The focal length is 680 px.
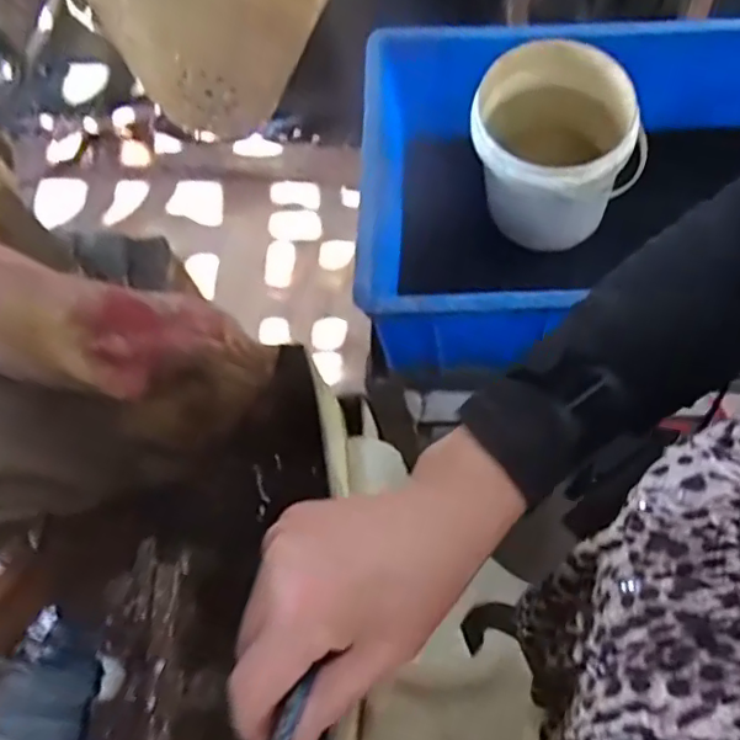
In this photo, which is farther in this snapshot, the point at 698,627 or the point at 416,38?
the point at 416,38

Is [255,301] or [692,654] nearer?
[692,654]

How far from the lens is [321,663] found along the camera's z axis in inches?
10.23

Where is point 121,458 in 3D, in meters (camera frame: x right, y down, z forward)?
(-0.188, 0.072, 0.569)

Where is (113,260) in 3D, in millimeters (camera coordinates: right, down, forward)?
(-248, -105, 753)

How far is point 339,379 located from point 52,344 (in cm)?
97.7

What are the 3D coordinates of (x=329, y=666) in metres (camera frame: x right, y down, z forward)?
(-0.014, 0.116, 0.262)

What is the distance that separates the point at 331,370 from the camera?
1465 mm

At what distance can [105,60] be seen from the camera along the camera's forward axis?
5.995 ft

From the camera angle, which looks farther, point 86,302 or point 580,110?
point 580,110

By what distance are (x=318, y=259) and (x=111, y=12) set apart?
1.832 ft

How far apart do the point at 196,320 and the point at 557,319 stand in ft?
0.96

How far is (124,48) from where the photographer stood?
136.3 cm

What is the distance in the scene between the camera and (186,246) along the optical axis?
1.70 meters

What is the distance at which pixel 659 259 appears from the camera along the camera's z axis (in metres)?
0.32

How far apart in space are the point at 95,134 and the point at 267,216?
0.42 metres

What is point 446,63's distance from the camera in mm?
733

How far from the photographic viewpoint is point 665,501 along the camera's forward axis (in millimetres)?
228

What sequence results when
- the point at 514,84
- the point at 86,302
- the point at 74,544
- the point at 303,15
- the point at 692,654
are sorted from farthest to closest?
1. the point at 303,15
2. the point at 514,84
3. the point at 74,544
4. the point at 86,302
5. the point at 692,654

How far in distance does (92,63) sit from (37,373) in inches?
62.79

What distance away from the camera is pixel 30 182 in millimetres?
1824

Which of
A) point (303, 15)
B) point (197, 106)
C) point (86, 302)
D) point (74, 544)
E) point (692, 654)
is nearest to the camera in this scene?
point (692, 654)

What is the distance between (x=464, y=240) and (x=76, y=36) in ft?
4.49
